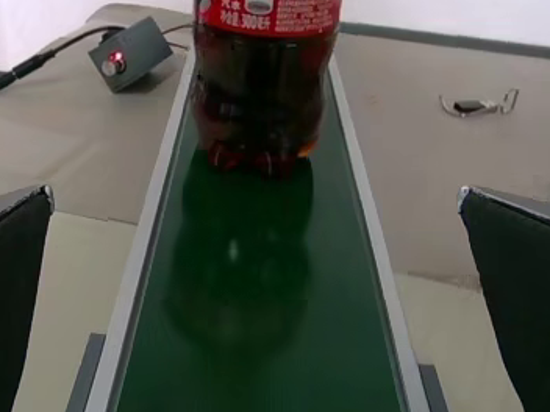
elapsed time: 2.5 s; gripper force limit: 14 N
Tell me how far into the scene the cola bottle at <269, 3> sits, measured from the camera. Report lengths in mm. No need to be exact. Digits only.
243
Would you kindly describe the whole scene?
A plastic bottle of dark liquid with a red label stands on a shiny green strip with pale metal edges. A small grey box with a red light and a cable sits to the left, and a small metal clip-like object lies to the right. Dark gripper fingers are visible at both sides of the view.
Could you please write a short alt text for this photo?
A bottle of dark liquid with a red label stands on a green belt between two dark gripper fingers.
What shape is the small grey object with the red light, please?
It is box-shaped, with flat sides and straight edges.
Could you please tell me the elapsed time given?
The elapsed time is 2.5 s.
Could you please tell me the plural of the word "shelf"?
Shelves
